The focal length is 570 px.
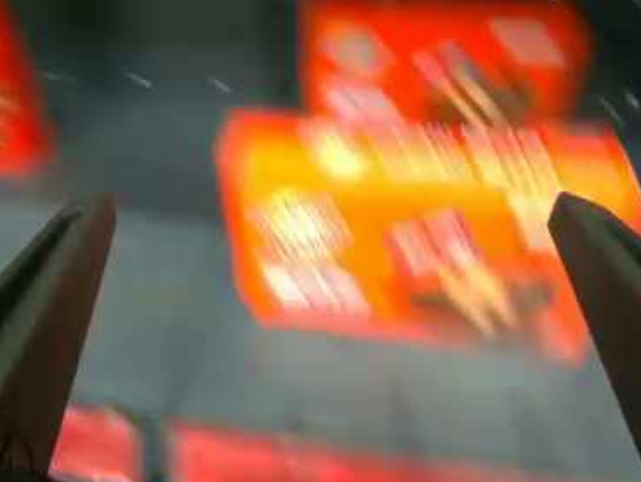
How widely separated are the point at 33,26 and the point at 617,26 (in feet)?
1.522

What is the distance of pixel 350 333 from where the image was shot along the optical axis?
30.9 centimetres

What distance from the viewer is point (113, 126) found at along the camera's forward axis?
440 mm

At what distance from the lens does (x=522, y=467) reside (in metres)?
0.261

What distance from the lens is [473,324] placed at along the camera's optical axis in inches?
11.68

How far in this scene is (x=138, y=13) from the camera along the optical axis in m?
0.451

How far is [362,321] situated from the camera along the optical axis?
307mm

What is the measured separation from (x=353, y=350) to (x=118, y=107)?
292mm

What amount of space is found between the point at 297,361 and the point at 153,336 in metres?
0.081

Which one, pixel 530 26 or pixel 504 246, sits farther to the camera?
pixel 530 26

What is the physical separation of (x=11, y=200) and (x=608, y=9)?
0.443 metres

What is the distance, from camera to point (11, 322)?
0.273 feet

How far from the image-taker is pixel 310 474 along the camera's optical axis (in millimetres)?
270

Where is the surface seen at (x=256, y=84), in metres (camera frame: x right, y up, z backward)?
(-0.053, 0.130, -0.468)

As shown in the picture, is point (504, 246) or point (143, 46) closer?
point (504, 246)

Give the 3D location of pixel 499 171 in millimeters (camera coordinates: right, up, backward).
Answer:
(81, 32, -259)

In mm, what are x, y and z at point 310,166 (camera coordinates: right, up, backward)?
(-5, 34, -261)

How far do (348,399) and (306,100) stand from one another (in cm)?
25.3

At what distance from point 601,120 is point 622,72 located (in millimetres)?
43

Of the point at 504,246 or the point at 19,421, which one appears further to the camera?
the point at 504,246

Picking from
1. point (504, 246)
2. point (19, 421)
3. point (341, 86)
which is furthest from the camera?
point (341, 86)

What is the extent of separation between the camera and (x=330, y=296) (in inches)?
11.76

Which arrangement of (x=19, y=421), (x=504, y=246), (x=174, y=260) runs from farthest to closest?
1. (x=174, y=260)
2. (x=504, y=246)
3. (x=19, y=421)
